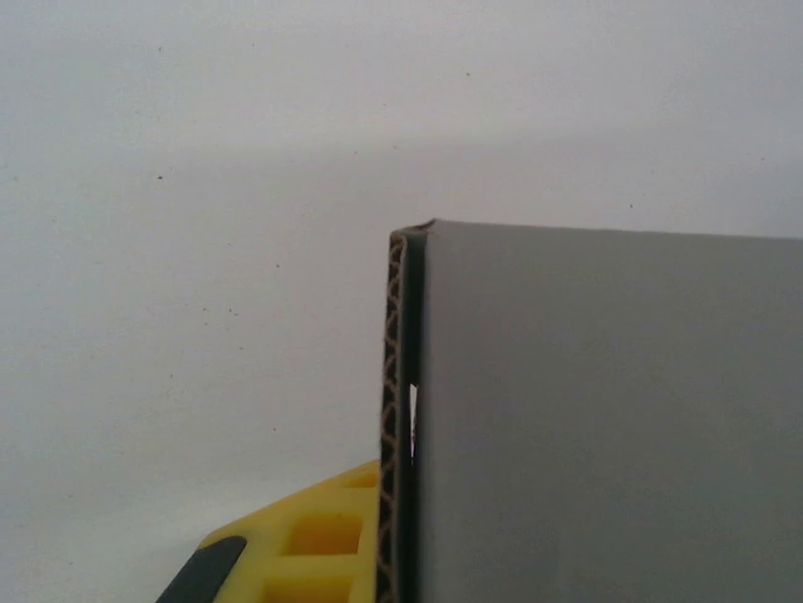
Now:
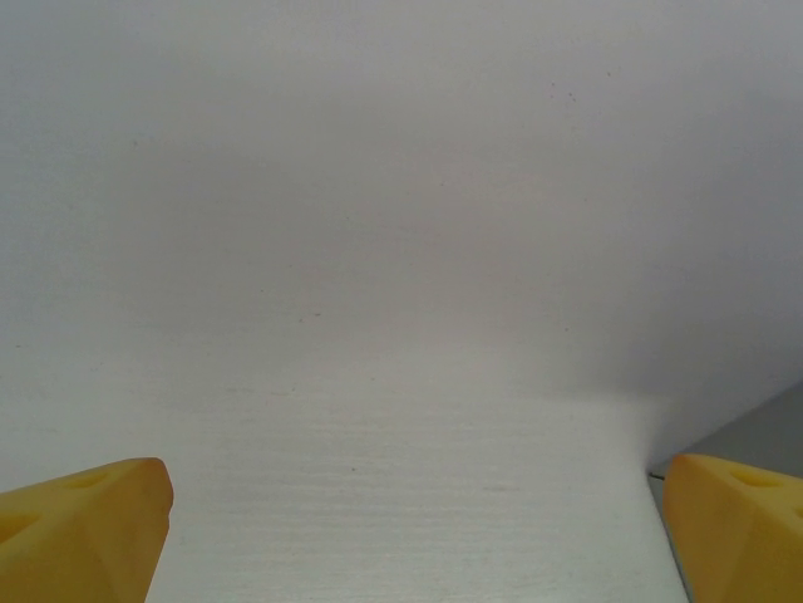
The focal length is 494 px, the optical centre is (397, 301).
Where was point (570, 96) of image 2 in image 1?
[221, 304]
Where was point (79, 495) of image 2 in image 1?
on the gripper
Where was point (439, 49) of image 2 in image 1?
[38, 324]
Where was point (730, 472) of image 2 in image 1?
on the gripper
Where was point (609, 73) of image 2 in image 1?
[268, 257]
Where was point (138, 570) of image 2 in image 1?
on the gripper
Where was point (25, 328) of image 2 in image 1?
out of view
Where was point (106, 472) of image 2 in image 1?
on the gripper
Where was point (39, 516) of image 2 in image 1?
on the gripper
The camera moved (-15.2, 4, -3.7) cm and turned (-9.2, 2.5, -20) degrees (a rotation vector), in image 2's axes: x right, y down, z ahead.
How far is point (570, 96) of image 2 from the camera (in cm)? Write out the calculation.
Match in image 1: (221, 304)
Lens distortion: small
Without the rotation = (221, 304) rotated by (9.2, -2.5, 20) degrees = (217, 158)
Parallax in x = 217 - 570 = -353 px
Pixels from centre = 217 - 397 = -180 px
Depth = (focal length * move right - pixels from centre * move ahead) / parallax = (494 * (-15.2) - (-180) * (-3.7)) / (-353) = (-7508.8 - 666) / (-353) = -8174.8 / (-353) = 23.2 cm
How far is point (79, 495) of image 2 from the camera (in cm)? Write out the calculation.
Match in image 1: it moves with the camera, so can't triangulate
Depth ~ 7.6 cm
